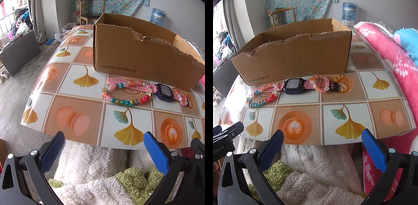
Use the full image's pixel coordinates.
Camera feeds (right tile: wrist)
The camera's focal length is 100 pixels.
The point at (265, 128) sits 17.4cm from the camera.
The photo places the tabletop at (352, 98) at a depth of 18.5cm.
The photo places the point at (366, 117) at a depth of 15.8cm.
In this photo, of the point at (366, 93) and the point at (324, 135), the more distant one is the point at (366, 93).
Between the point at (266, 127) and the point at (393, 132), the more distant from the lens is the point at (266, 127).
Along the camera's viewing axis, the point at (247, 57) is 14.7cm out.
